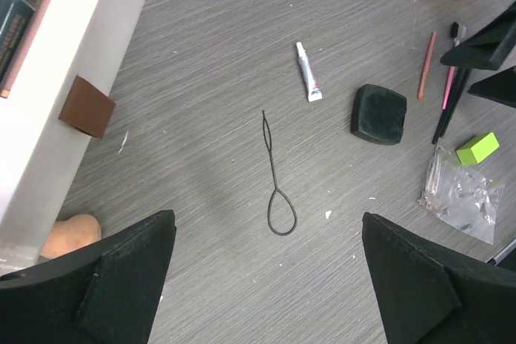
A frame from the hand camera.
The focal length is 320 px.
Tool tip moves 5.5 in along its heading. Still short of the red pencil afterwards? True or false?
True

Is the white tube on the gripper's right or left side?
right

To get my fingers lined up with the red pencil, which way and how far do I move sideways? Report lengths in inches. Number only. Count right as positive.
9

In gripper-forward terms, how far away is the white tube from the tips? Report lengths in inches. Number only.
10

